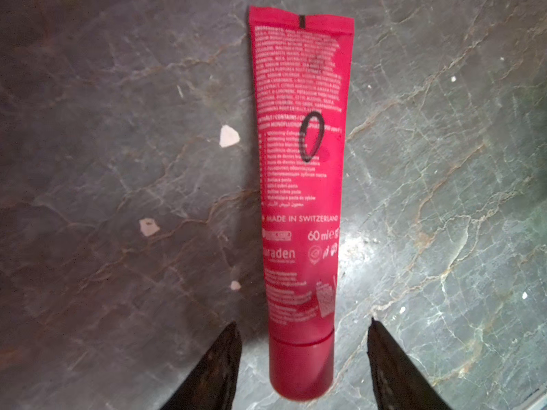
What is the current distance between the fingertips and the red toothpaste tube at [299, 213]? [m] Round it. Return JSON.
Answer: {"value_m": 0.05}
